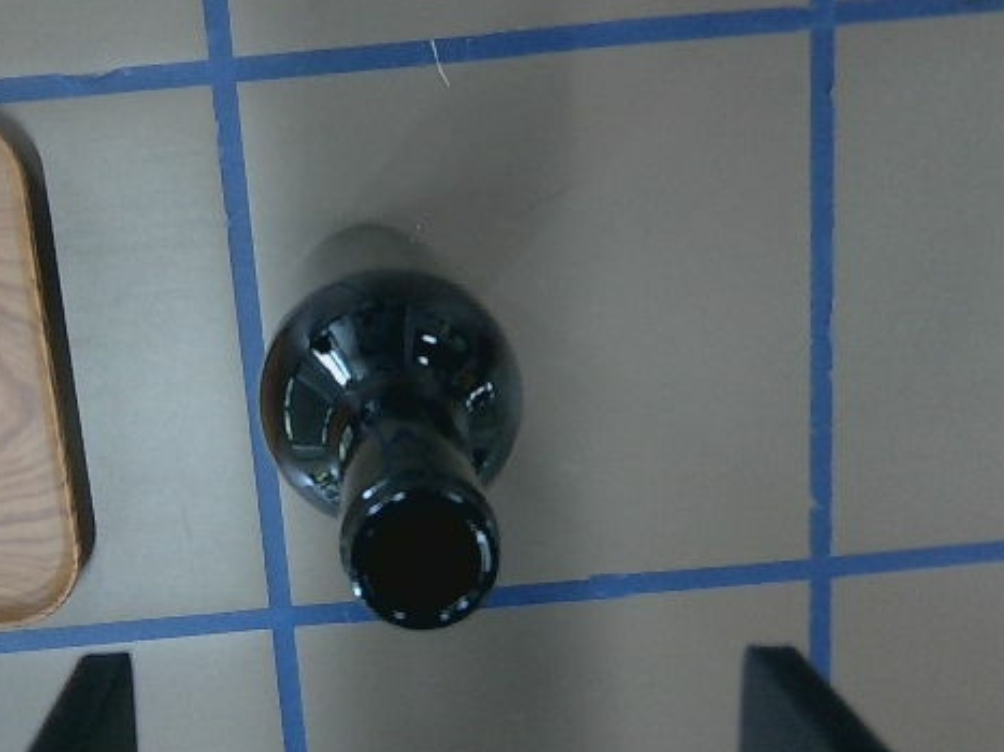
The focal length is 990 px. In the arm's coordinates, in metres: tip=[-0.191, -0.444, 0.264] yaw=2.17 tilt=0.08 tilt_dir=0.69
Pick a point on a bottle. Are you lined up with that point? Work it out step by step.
Bottle: at (388, 372)
Where the gripper would land: (423, 623)
Error right in the picture ~ -0.003 m
Error up in the picture ~ 0.027 m
Picture right, in the arm's axes = (cos(yaw), sin(yaw)) = (cos(2.17), sin(2.17)) = (-0.564, 0.826)
Picture up, in the arm's axes = (-sin(yaw), cos(yaw)) = (-0.826, -0.564)
Move = error right * picture right + error up * picture up = -0.003 * (-0.564, 0.826) + 0.027 * (-0.826, -0.564) = (-0.021, -0.018) m
Goal = tip + move = (-0.191, -0.444) + (-0.021, -0.018) = (-0.212, -0.462) m
Distance to move = sqrt((-0.021)**2 + (-0.018)**2) = 0.028 m
Lined up (within 0.02 m)? 0.028 >= 0.02, so no
